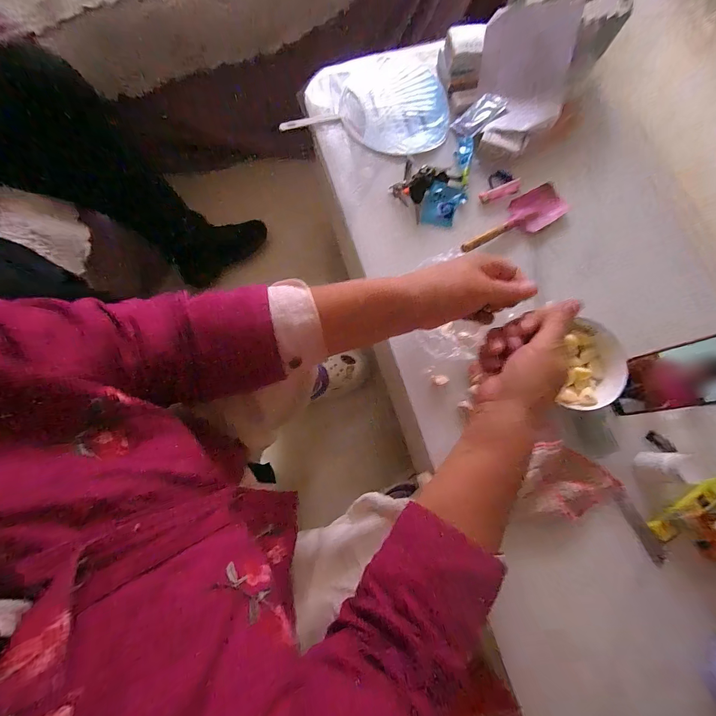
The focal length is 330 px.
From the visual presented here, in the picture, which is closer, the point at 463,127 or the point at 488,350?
the point at 488,350

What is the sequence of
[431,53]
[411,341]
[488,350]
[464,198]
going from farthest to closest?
[431,53], [464,198], [411,341], [488,350]

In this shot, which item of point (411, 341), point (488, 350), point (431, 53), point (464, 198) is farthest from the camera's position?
point (431, 53)

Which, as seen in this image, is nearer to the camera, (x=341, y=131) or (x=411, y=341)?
(x=411, y=341)

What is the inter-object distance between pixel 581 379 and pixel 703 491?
23.4cm

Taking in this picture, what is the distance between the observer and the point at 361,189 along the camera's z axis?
59.3 cm

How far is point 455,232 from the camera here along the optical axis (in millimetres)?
563

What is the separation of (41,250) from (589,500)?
38.31 inches

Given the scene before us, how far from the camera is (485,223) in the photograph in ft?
1.837

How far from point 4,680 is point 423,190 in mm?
643

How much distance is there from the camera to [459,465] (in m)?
0.306

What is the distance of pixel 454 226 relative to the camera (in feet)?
1.845

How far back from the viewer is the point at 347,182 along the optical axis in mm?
599

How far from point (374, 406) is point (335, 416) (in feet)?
0.335

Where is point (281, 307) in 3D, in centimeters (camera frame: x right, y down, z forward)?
(-7.3, -4.8, 31.3)

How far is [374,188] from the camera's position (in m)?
0.584

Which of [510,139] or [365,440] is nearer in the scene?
[510,139]

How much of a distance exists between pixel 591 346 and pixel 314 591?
48.3cm

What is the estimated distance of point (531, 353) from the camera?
0.299 metres

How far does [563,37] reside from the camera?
0.546m

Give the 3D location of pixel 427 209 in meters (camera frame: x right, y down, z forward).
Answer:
(0.119, -0.256, 0.565)

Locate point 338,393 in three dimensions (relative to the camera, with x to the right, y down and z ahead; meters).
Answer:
(-0.051, 0.091, 0.832)

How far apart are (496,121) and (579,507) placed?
24.99 inches
